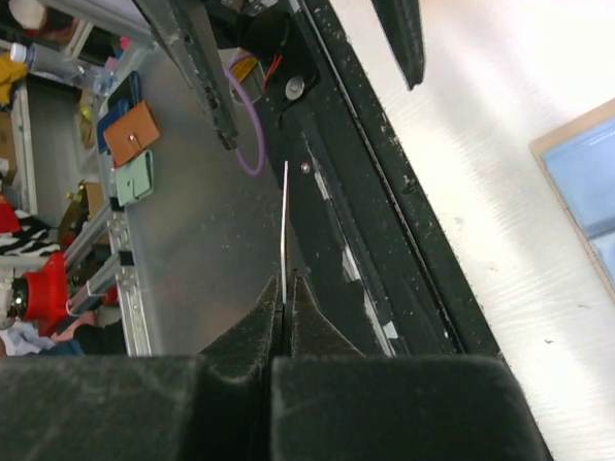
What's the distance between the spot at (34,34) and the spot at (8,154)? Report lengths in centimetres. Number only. 65.0
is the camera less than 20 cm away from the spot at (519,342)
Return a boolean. false
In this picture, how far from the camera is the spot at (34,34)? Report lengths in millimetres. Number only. 2085
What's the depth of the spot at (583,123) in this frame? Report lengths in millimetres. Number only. 294
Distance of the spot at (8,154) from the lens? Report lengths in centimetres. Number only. 201.1
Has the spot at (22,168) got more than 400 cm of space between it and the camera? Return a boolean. false
